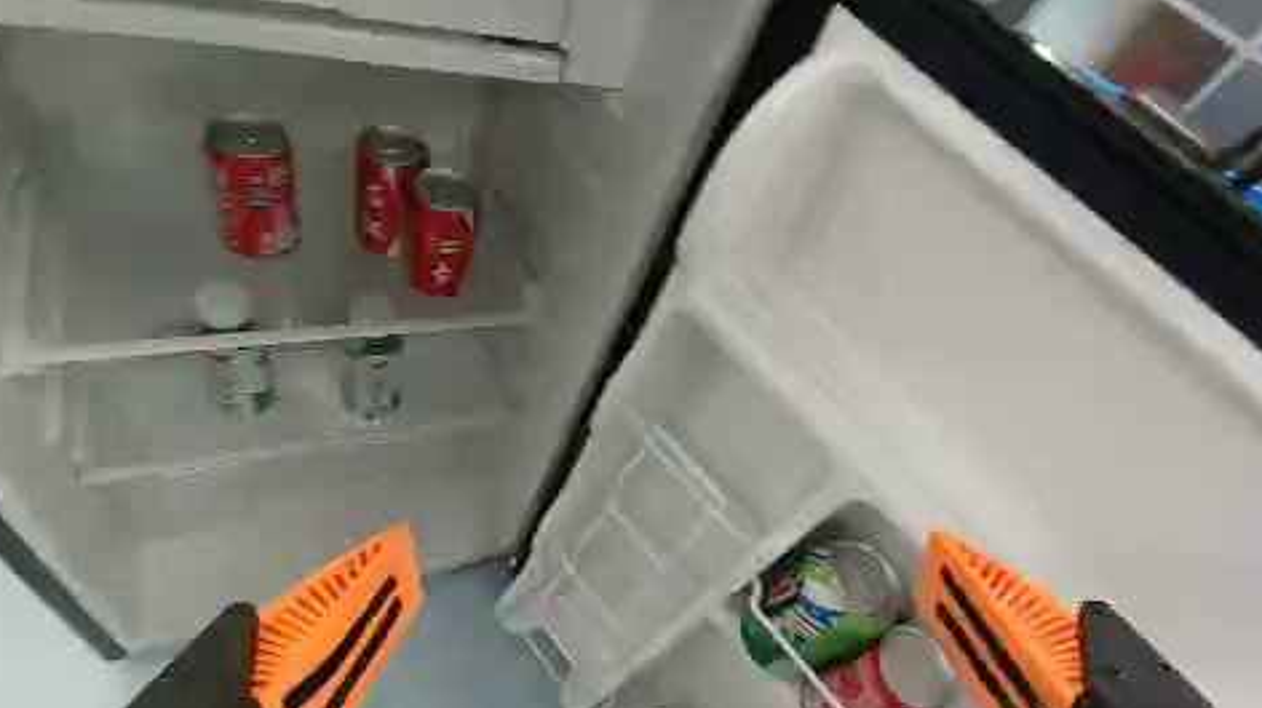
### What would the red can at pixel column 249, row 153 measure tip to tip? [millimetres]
It's 107 millimeters long.

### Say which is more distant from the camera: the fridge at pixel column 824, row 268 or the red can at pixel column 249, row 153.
The red can sits farther back.

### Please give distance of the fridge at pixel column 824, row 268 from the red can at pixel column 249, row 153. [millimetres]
My estimate is 426 millimeters.

